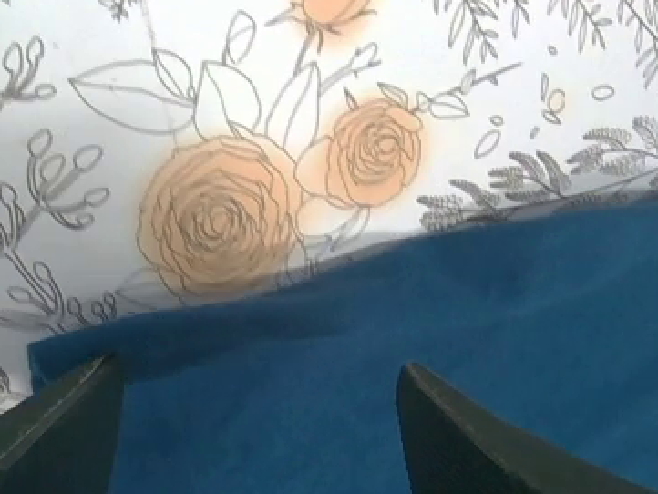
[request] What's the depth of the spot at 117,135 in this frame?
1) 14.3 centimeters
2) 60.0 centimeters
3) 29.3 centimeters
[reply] 1
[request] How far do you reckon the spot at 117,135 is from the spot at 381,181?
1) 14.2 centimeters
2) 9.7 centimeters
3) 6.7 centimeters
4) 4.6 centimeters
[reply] 3
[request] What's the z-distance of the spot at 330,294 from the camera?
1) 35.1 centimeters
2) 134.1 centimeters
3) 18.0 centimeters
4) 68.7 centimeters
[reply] 3
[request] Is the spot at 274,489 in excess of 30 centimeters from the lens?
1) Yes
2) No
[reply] 2
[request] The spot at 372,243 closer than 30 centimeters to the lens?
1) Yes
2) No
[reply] 1
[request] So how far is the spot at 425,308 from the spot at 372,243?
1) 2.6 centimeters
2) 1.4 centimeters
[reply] 1
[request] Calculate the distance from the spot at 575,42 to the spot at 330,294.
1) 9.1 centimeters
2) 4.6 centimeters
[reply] 1
